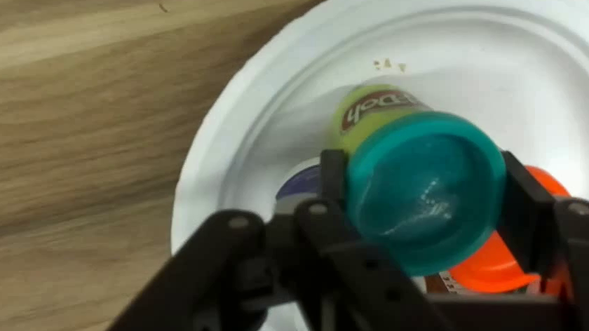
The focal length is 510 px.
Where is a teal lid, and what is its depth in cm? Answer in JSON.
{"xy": [425, 168], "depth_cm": 15.7}
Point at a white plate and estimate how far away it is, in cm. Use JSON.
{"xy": [519, 54], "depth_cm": 21.1}
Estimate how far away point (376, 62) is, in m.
0.202
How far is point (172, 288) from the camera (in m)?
0.095
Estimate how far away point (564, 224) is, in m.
0.117
